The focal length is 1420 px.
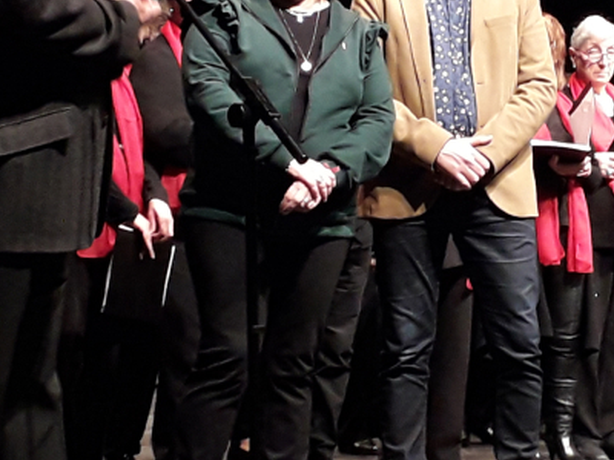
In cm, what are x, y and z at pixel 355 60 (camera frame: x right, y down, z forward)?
(11, -38, 319)

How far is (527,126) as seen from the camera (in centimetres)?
335

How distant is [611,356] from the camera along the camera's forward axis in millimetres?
4861

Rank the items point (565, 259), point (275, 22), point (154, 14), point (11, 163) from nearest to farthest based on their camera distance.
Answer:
point (11, 163) < point (275, 22) < point (154, 14) < point (565, 259)

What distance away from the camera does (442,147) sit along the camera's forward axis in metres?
3.25

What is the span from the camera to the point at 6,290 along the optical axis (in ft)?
8.29

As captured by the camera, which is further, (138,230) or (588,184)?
(588,184)

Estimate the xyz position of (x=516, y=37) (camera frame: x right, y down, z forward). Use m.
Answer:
(0.51, -0.47, 3.45)

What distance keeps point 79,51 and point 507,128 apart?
1.20 meters

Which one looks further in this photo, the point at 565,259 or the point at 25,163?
the point at 565,259

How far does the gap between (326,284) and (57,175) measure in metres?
0.81

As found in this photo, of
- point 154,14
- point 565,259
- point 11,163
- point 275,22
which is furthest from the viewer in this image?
point 565,259

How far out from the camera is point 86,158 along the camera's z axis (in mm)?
2581

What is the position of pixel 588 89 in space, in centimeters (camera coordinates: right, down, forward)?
(100, -50, 498)

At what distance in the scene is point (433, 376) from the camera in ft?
15.0

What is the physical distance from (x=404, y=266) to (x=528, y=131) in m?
0.44

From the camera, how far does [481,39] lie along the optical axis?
11.2 ft

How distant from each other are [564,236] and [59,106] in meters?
2.55

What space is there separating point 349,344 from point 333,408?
0.58ft

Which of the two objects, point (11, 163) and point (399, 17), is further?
point (399, 17)

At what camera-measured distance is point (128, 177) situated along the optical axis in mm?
3764

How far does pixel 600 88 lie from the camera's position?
199 inches

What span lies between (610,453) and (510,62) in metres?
1.94
